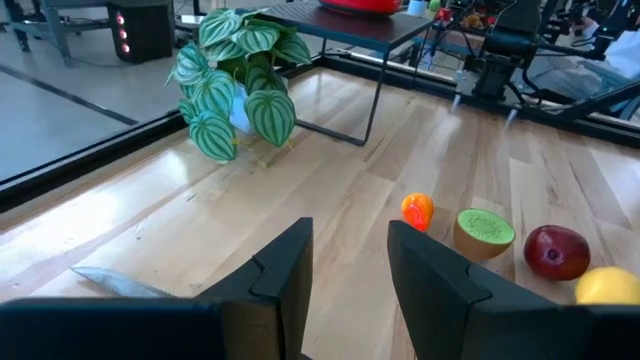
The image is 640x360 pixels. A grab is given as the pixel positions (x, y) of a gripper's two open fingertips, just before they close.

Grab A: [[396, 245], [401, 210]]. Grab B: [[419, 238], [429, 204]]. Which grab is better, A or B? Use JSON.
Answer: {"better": "B", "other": "finger_hits_object"}

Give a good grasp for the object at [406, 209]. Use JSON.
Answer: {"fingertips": [[393, 217], [437, 213]]}

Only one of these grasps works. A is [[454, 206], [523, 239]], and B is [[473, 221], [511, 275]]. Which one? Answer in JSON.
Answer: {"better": "B", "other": "misses"}

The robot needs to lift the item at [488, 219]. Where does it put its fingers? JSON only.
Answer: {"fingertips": [[439, 226], [513, 266]]}

